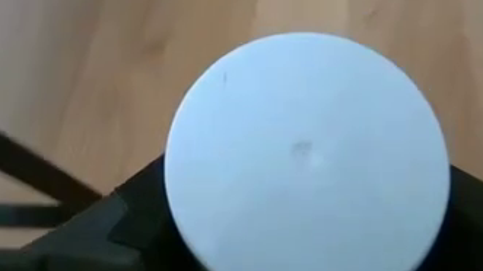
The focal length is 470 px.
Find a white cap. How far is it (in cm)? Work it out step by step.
Location: (308, 166)
Opposite edges: (165, 174), (448, 174)
Span in pixels = 448 - 165 = 283 px
Real span ≈ 3.8 cm
Depth = focal length * real span / span in pixels = 470 * 3.8 / 283 = 6.3 cm
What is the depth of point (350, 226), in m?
0.060
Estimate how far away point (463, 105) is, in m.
0.181
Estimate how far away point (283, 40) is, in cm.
7.2
